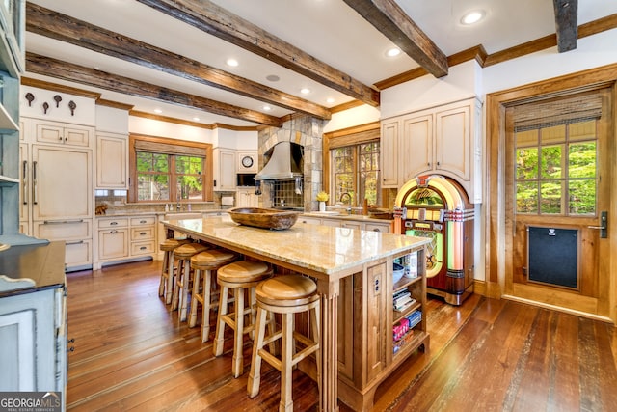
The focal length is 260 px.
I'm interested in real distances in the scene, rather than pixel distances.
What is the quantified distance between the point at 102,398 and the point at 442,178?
3558 mm

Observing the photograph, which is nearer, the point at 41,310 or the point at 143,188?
the point at 41,310

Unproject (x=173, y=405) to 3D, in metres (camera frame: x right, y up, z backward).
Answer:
(-0.78, -1.15, -1.53)

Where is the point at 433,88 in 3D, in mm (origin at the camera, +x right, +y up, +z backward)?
(1601, 1508, -3396)

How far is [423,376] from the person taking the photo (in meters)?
1.79

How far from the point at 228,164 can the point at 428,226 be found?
480 cm

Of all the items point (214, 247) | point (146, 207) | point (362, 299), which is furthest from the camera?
point (146, 207)

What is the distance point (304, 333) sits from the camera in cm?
188

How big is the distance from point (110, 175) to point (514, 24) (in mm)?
6017

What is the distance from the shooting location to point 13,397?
1.00 meters

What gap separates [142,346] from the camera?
2.13m

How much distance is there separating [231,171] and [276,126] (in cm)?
156

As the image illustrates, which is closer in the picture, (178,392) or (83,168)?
(178,392)

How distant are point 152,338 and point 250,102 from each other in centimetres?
401

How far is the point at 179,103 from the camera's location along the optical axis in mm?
4324

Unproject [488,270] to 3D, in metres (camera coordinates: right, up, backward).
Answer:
(2.19, -0.79, -3.23)

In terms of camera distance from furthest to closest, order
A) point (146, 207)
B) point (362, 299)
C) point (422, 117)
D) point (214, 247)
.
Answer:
point (146, 207) → point (422, 117) → point (214, 247) → point (362, 299)

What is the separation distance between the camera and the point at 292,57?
9.59 ft

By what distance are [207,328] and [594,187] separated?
13.0 ft

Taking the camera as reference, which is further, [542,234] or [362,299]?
[542,234]

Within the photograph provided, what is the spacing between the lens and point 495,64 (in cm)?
317

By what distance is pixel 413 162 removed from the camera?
3.58m

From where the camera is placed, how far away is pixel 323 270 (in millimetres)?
1246
